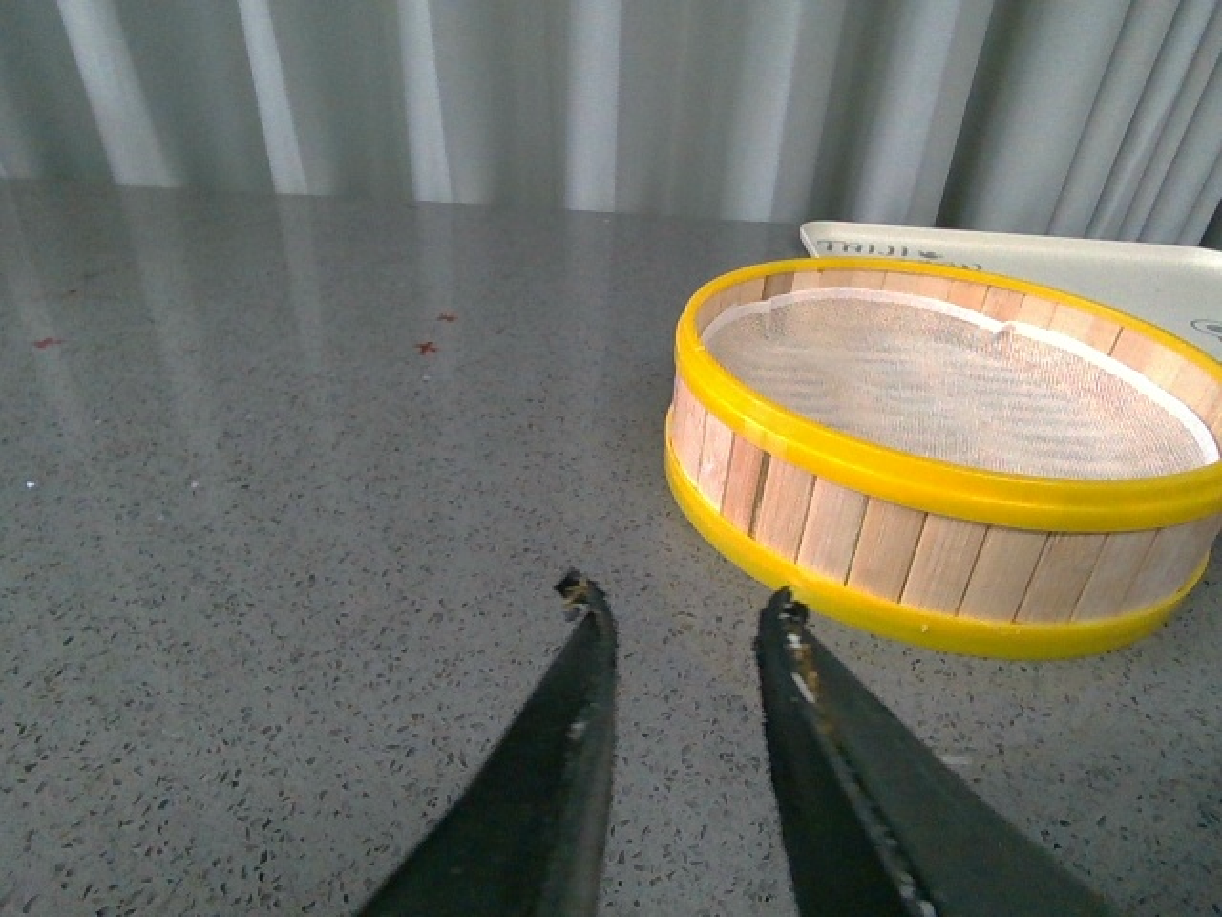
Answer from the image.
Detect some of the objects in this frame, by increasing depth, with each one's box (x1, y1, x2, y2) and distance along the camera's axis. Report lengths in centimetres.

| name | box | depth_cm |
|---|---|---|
| round wooden yellow-rimmed tray | [666, 258, 1222, 657] | 23.8 |
| white plastic tray | [800, 222, 1222, 361] | 61.4 |

